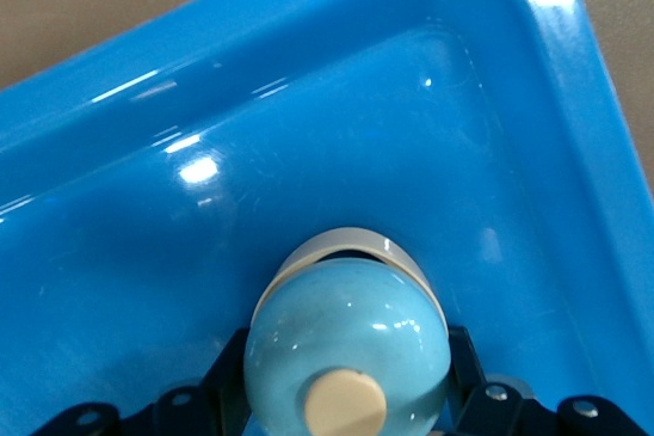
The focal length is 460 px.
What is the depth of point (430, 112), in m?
0.145
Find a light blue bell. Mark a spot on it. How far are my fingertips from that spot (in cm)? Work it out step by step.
Where the fingertips would meet: pixel (350, 347), depth ~ 16.4 cm
Light blue bell: pixel (347, 367), depth ~ 11.1 cm
Ahead = object depth - fingertip depth = 11.1 - 16.4 = -5.3 cm
Right of the fingertips ~ 0.3 cm
Down from the fingertips ~ -1.4 cm
Distance = sqrt(ahead**2 + right**2 + down**2) = sqrt((-5.3)**2 + 0.3**2 + (-1.4)**2) = 5.5 cm
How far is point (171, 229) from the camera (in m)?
0.153
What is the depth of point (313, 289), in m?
0.117
